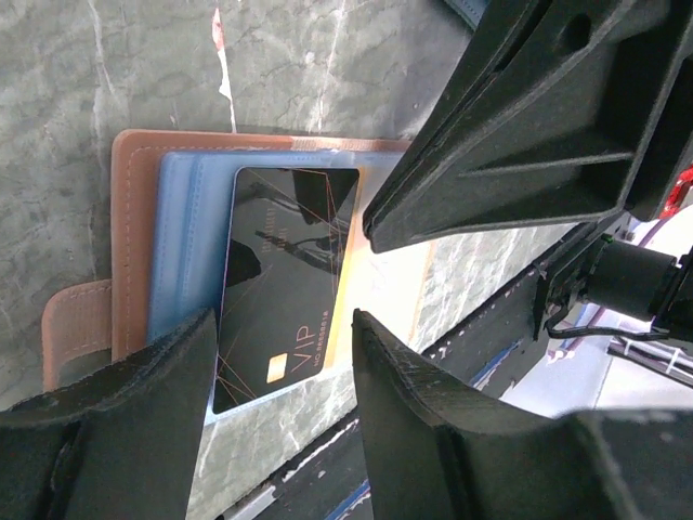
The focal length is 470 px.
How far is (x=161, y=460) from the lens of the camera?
88 mm

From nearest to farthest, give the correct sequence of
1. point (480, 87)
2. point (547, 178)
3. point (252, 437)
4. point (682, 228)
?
point (480, 87)
point (547, 178)
point (252, 437)
point (682, 228)

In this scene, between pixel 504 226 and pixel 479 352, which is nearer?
pixel 504 226

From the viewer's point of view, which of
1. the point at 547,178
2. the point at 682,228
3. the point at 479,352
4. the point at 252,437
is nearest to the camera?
the point at 547,178

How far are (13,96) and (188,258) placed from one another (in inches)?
2.27

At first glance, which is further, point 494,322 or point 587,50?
point 494,322

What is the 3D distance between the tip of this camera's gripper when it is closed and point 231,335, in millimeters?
18

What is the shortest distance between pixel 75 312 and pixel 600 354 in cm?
76.2

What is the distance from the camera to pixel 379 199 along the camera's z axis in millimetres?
153

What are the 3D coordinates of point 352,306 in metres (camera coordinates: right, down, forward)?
(0.002, 0.019, 0.195)

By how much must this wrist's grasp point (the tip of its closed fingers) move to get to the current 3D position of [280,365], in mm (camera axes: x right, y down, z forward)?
(-4, 21, 24)

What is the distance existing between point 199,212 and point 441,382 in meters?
0.078

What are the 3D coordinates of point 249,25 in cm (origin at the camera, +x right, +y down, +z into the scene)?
(-2.8, -6.7, 13.2)

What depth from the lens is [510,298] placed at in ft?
1.192

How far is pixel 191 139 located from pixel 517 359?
1.197ft

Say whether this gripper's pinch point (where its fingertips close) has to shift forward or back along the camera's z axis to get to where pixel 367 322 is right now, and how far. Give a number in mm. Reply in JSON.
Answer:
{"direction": "back", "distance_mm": 21}

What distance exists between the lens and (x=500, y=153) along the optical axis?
5.68 inches

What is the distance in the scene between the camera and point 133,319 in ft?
0.416

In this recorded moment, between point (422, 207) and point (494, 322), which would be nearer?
point (422, 207)

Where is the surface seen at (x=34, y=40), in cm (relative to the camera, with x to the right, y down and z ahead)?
(-6.8, -4.8, 9.5)

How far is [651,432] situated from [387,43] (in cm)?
17.0

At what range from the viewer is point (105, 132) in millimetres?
112

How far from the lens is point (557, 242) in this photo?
41.3cm

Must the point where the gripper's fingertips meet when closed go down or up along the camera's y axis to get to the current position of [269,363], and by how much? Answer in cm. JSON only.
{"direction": "down", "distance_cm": 1.9}

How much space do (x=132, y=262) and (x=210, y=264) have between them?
23 mm

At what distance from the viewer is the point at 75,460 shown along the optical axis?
5.3 centimetres

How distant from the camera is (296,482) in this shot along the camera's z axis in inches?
9.09
